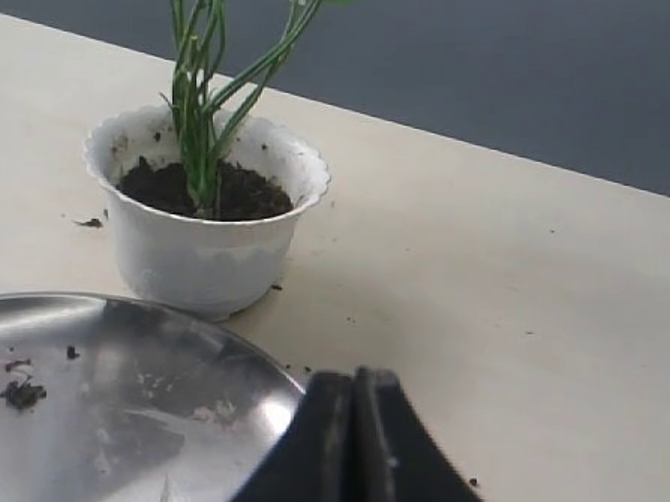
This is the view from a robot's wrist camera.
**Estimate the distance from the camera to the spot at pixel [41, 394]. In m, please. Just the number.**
0.35

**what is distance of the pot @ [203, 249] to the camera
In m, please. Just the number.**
0.36

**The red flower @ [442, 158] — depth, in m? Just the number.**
Not found

